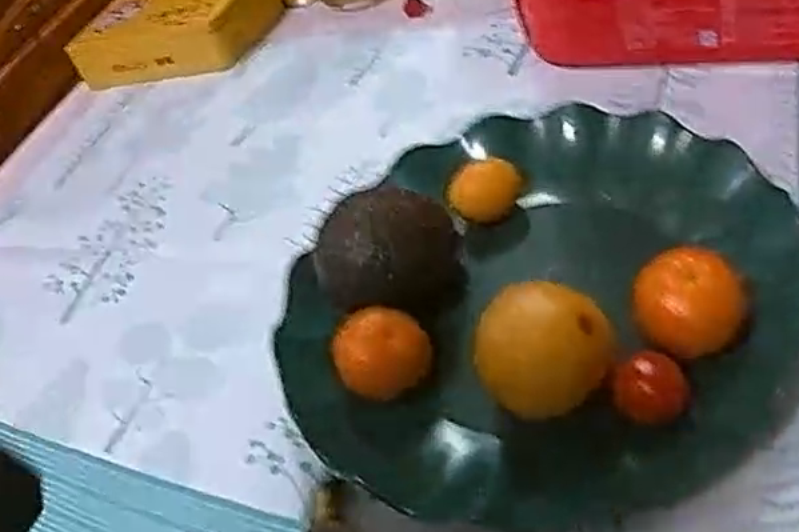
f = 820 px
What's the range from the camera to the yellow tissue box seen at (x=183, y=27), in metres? approx. 0.588 metres
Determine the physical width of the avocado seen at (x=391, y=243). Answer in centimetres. approx. 6.5 centimetres
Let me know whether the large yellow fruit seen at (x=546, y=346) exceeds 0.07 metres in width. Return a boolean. false
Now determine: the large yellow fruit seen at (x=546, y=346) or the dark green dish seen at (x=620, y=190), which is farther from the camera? the dark green dish
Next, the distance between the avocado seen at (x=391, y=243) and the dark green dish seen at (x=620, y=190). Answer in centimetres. approx. 12.7 centimetres
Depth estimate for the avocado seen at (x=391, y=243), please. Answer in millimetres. approx. 346 millimetres
